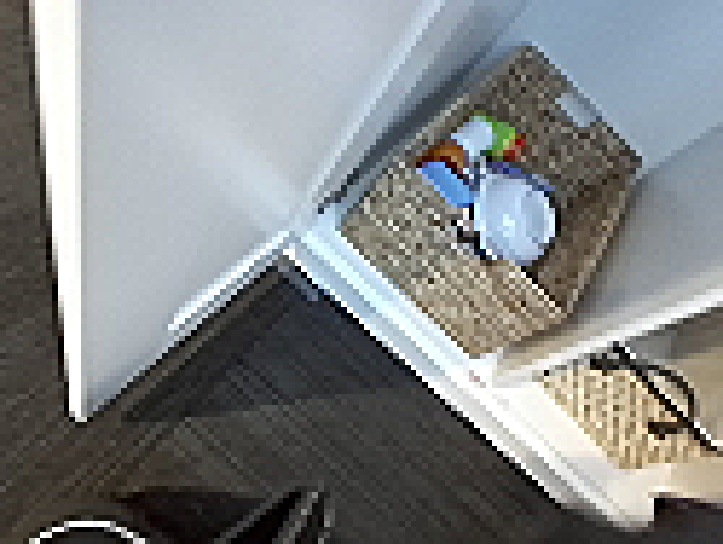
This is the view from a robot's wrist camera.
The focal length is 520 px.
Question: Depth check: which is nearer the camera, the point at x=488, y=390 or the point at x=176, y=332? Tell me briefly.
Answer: The point at x=176, y=332, by the look of it.

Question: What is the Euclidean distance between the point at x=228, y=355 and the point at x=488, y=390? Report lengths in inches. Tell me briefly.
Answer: It's about 16.0 inches.

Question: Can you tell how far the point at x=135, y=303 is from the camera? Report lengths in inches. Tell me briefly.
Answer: Roughly 16.2 inches from the viewpoint.

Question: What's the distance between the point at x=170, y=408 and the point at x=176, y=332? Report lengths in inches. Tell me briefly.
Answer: I get 5.1 inches.

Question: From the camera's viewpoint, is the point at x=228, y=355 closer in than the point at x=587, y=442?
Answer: Yes

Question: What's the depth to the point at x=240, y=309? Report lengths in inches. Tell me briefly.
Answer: Maybe 30.8 inches.

